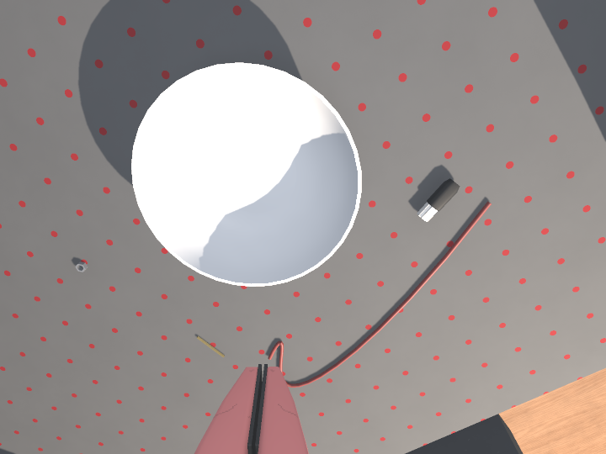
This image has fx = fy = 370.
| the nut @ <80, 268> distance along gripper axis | 275 mm |
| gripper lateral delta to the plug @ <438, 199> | right by 144 mm |
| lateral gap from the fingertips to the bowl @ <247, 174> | left by 38 mm |
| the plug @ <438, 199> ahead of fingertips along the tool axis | 243 mm |
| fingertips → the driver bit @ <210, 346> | 355 mm |
